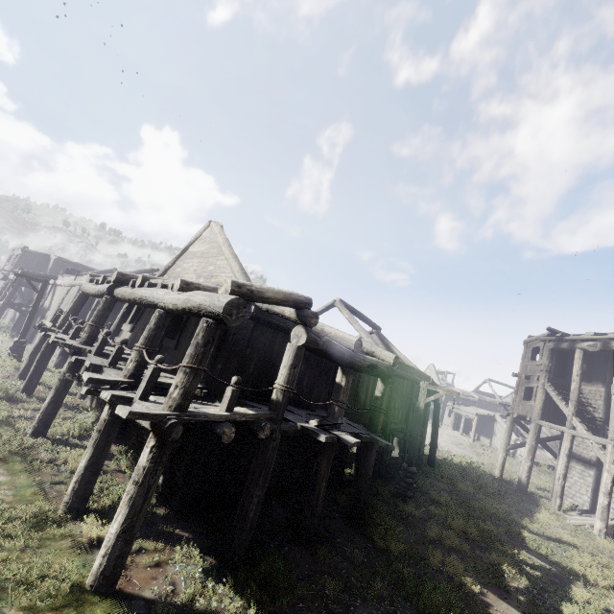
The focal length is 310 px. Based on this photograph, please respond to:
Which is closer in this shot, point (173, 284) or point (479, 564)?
point (173, 284)

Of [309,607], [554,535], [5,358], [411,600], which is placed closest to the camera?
[309,607]

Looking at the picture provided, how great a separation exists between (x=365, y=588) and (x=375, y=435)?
3871 mm

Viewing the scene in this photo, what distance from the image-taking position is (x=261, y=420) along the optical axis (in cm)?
661

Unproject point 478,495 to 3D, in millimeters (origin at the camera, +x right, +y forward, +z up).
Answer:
(8860, 15883, -9753)

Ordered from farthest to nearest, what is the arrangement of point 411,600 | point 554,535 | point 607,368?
point 607,368, point 554,535, point 411,600

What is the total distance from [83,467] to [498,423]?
3723cm

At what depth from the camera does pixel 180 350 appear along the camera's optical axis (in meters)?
10.6

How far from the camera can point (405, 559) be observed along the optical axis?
808 centimetres

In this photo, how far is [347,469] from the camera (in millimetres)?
14375

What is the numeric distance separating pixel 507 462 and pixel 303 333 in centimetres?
2843

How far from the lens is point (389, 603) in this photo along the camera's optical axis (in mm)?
6301

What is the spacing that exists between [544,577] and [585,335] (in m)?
14.1

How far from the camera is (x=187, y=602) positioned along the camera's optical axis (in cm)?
493

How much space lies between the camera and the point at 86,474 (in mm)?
6496

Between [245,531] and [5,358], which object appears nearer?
[245,531]

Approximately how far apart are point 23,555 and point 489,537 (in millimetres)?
13327

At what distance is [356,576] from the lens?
6805 millimetres

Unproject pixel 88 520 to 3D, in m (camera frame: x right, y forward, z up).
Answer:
(-4.34, 6.11, -4.25)

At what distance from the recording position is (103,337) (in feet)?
30.2

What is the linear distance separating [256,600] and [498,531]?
1050 cm

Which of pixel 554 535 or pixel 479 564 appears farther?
pixel 554 535

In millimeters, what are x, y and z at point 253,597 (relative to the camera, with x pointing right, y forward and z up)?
(-923, 5320, -5029)
